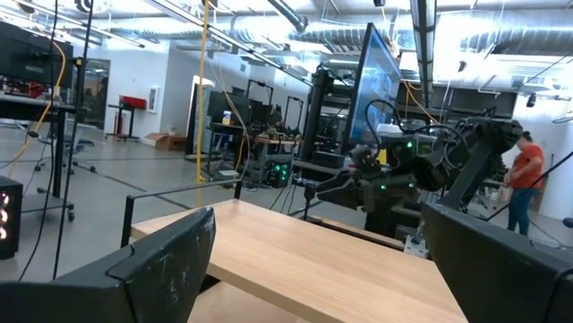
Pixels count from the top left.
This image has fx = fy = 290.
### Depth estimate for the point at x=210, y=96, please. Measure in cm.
483.1 centimeters

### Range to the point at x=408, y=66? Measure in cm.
411.4 centimeters

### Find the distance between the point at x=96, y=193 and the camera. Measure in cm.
332.7 centimeters

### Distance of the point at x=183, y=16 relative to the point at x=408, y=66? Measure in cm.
350.2 centimeters

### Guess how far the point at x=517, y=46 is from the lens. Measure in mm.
3269 millimeters

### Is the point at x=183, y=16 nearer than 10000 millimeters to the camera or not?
Yes

